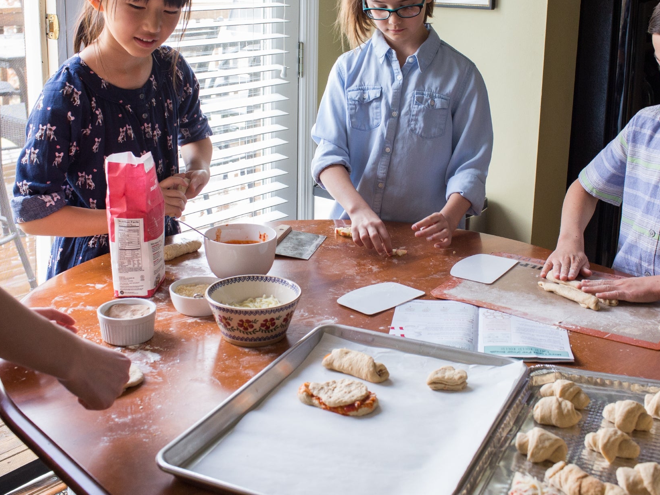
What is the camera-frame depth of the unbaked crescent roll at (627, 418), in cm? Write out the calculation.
Edges: (603, 416), (651, 416)
Real size across the line of sight ≈ 6.3 cm
Apparent size = 651 − 603 = 48 px
Focal length ≈ 720 px
Distance = focal length × real size / apparent size = 720 × 6.3 / 48 = 94.5 cm
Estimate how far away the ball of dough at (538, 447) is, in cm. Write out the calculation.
Edges: (515, 445), (567, 445)
Real size across the line of sight ≈ 6.2 cm
Apparent size = 567 − 515 = 52 px
Distance = focal length × real size / apparent size = 720 × 6.2 / 52 = 85.8 cm
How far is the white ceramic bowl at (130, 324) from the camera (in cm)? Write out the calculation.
Edges: (97, 317), (155, 317)
Real size across the line of sight ≈ 9.2 cm
Apparent size = 155 − 97 = 58 px
Distance = focal length × real size / apparent size = 720 × 9.2 / 58 = 114.2 cm
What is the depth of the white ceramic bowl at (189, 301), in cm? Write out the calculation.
Edges: (174, 306), (218, 279)
Real size across the line of sight ≈ 8.9 cm
Apparent size = √((218 − 174)² + (306 − 279)²) = 52 px
Distance = focal length × real size / apparent size = 720 × 8.9 / 52 = 123.2 cm
